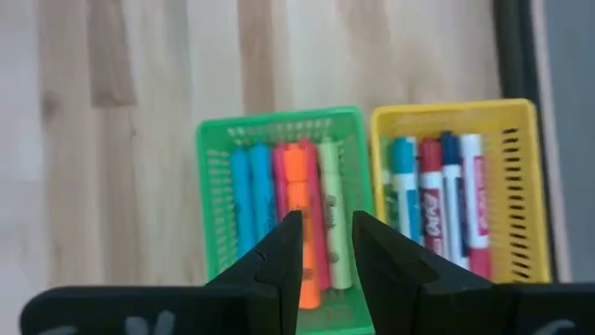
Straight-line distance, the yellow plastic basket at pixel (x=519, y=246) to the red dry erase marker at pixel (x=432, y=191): 73 mm.
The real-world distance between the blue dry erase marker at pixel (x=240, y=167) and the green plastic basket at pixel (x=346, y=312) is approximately 133 mm.
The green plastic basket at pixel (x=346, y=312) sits 213 mm from the camera.
